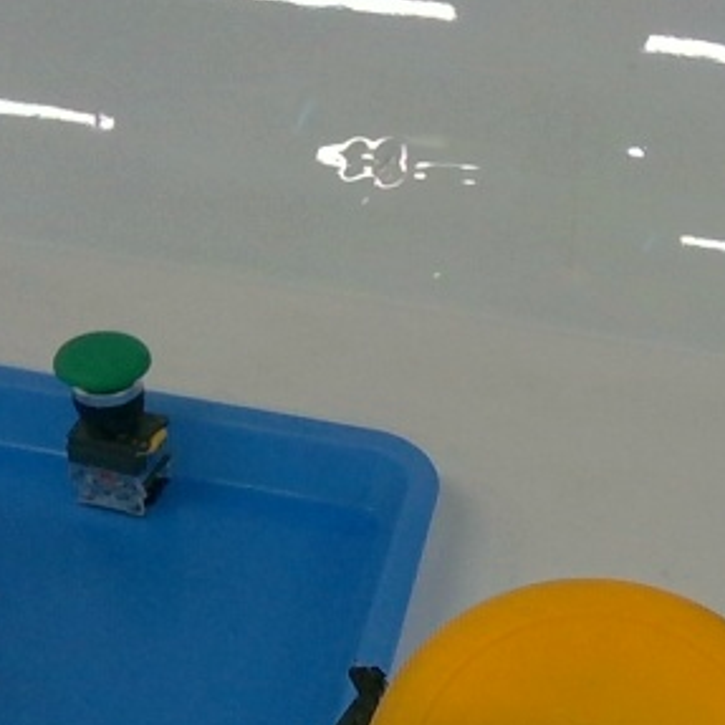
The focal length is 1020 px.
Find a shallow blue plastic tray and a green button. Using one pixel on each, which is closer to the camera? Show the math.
Shallow blue plastic tray: at (13, 716), depth ~ 36.7 cm
Green button: at (104, 362), depth ~ 40.6 cm
Comparison: 36.7 < 40.6
Closer to the camera: shallow blue plastic tray
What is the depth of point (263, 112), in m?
0.597
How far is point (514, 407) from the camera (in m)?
0.541
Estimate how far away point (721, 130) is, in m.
0.577
